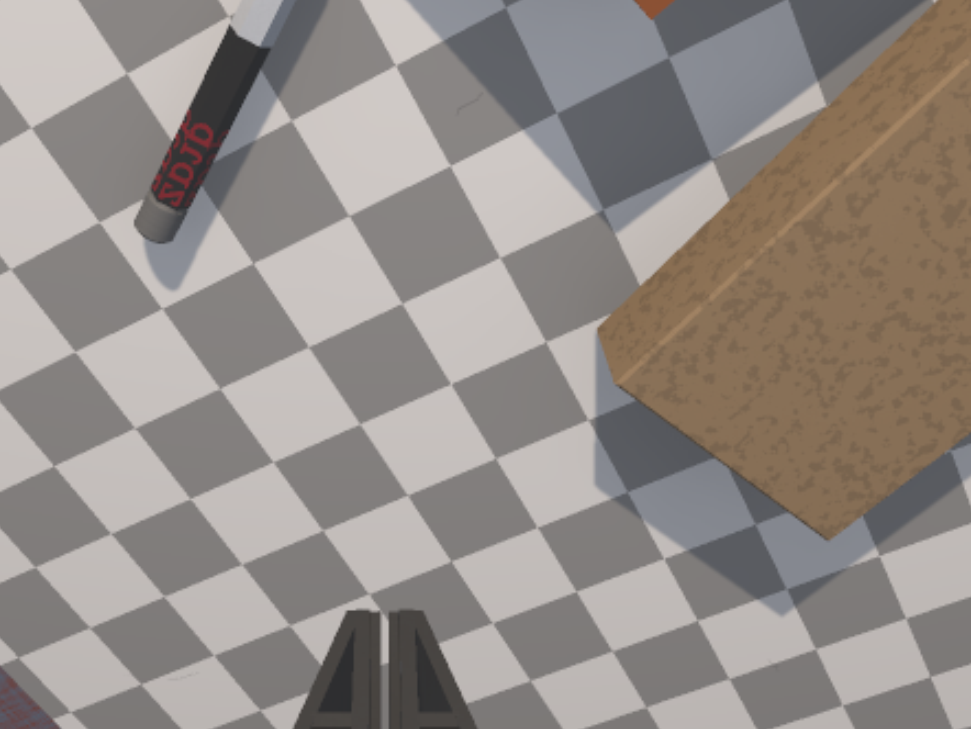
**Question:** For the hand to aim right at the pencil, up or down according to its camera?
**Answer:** Up

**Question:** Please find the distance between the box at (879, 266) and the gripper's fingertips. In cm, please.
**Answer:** About 13.8 cm

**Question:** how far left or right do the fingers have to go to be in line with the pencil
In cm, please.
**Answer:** 2.8 cm to the left

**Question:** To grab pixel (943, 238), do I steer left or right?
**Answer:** Right

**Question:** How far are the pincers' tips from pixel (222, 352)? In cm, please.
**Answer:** About 13.0 cm

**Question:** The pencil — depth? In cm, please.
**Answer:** About 21.6 cm

